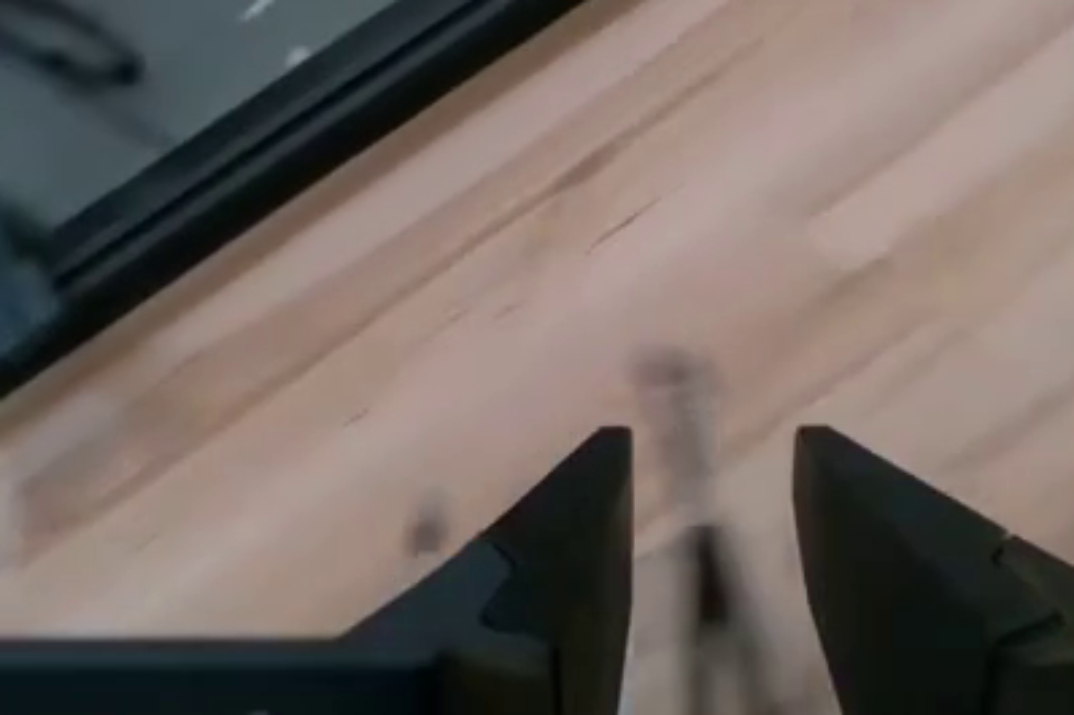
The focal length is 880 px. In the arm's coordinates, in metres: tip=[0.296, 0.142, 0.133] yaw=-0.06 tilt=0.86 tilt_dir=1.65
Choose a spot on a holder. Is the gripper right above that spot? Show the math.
Holder: pixel (689, 427)
Spot straight below the gripper: (765, 641)
Gap right in the image ~ -0.019 m
Gap up in the image ~ 0.060 m
Image right, in the arm's axes = (cos(yaw), sin(yaw)) = (cos(-0.06), sin(-0.06)) = (0.998, -0.060)
Image up, in the arm's axes = (-sin(yaw), cos(yaw)) = (0.060, 0.998)
Move = gap right * image right + gap up * image up = -0.019 * (0.998, -0.060) + 0.060 * (0.060, 0.998) = (-0.015, 0.061) m
Goal = tip + move = (0.296, 0.142) + (-0.015, 0.061) = (0.281, 0.203) m
Length of the move = sqrt((-0.015)**2 + 0.061**2) = 0.063 m
Lined up (within 0.02 m)? 0.063 >= 0.02, so no
